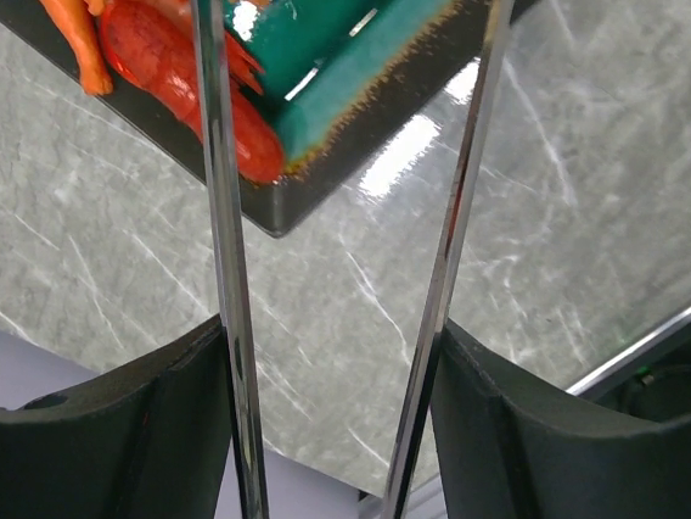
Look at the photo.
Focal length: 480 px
- please estimate depth for point (600, 112)
[A] 3.6 inches [B] 5.8 inches [C] 9.5 inches
- C
- How far off is point (226, 402) from whoever took this picture?
[A] 2.4 inches [B] 5.0 inches
- B
- Hey, which is nearer the camera, point (690, 171) or point (152, 295)?
[A] point (152, 295) [B] point (690, 171)
- B
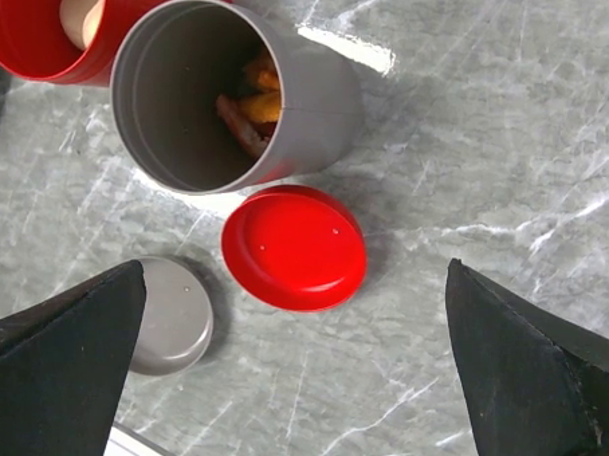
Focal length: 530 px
- please estimate depth for point (196, 172)
[A] 7.8 inches [B] 12.9 inches
- B
- How far off is point (577, 20) from whoever took this picture?
[A] 3.1 inches [B] 13.4 inches [C] 6.5 inches
- B
- Hey, which is nearer the camera, point (78, 310) or point (90, 24)?
[A] point (78, 310) [B] point (90, 24)
- A
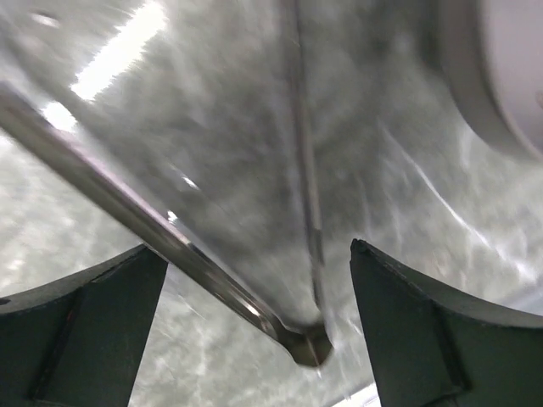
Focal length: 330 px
- please estimate depth for point (170, 121)
[A] 10.6 inches [B] 7.3 inches [C] 3.4 inches [D] 5.0 inches
- D
- How far off is point (481, 146) from whoever took this picture?
[A] 12.8 inches [B] 5.9 inches
- B
- Hey, which is nearer the camera, point (268, 393) or point (45, 56)?
[A] point (45, 56) [B] point (268, 393)
- A
